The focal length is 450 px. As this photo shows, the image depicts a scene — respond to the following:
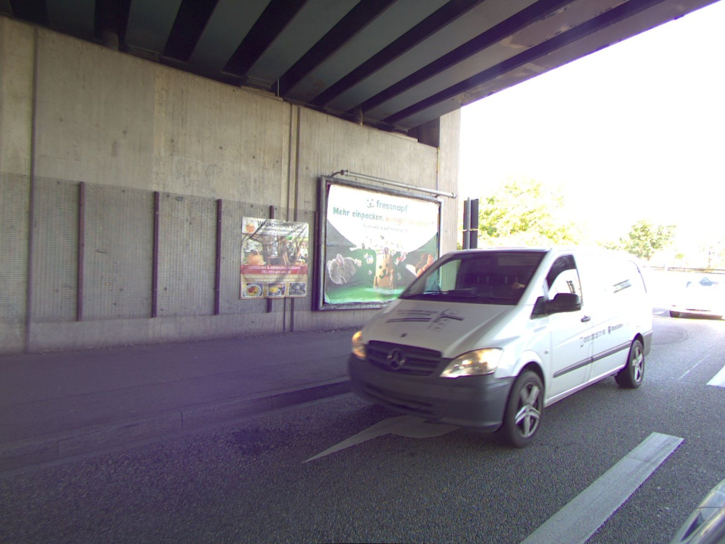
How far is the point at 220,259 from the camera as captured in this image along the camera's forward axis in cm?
810

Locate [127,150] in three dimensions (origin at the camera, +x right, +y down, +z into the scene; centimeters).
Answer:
(-372, -186, 712)

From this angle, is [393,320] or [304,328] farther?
[304,328]

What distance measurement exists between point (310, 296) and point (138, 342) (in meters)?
3.33

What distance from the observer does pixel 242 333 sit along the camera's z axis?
27.7ft

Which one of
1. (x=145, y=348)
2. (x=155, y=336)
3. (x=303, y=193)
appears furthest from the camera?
(x=303, y=193)

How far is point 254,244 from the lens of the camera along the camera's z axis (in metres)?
8.55

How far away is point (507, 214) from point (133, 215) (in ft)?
191

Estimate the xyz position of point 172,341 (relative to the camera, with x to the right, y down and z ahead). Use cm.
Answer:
(-317, 111, 754)

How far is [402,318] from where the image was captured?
4677 mm

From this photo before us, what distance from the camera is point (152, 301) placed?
24.3ft

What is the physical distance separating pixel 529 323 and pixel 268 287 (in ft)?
18.6

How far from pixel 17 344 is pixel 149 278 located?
1921 mm

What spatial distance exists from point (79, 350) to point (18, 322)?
2.83ft

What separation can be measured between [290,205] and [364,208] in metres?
1.86

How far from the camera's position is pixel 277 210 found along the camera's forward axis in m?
8.85

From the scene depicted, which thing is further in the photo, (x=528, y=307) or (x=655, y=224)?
(x=655, y=224)

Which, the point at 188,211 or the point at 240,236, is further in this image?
the point at 240,236

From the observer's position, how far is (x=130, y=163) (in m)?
7.14

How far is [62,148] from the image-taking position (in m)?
6.57

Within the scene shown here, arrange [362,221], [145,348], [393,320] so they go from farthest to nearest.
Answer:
1. [362,221]
2. [145,348]
3. [393,320]

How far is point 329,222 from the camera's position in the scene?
951 centimetres

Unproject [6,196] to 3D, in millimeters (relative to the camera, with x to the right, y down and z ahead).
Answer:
(-4911, -1001, 6212)
